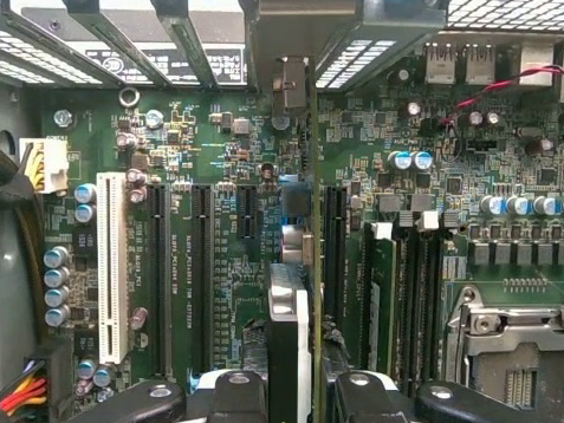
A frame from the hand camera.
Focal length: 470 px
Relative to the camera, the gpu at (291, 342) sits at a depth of 13.1 centimeters.
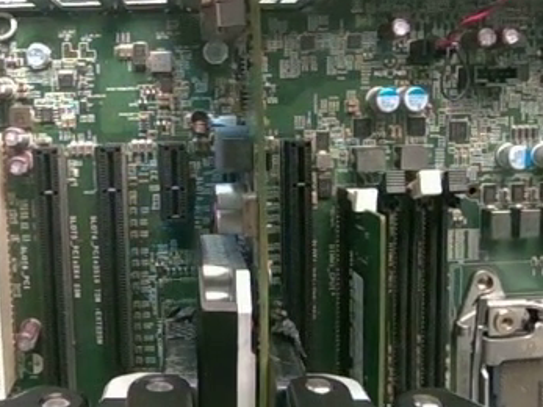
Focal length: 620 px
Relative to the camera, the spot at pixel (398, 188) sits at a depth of 20.0 centimeters.
